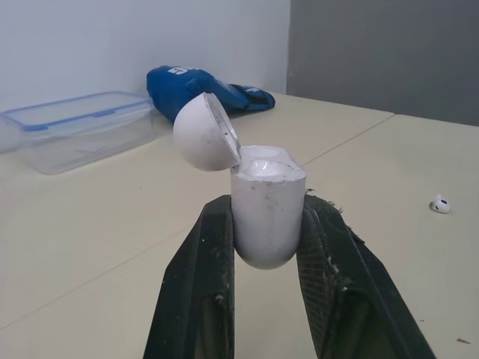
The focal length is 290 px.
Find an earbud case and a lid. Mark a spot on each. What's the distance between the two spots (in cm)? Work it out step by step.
Earbud case: at (268, 214), depth ≈ 7.4 cm
Lid: at (200, 132), depth ≈ 7.1 cm
Gap across the image ≈ 2.6 cm
Depth gap = 7.4 − 7.1 = 0.3 cm
Distance = √(gap across the image² + depth gap²) = √(2.6² + 0.3²) = 2.6 cm
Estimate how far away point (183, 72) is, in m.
0.535
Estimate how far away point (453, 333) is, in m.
0.186
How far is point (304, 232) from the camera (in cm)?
7.9
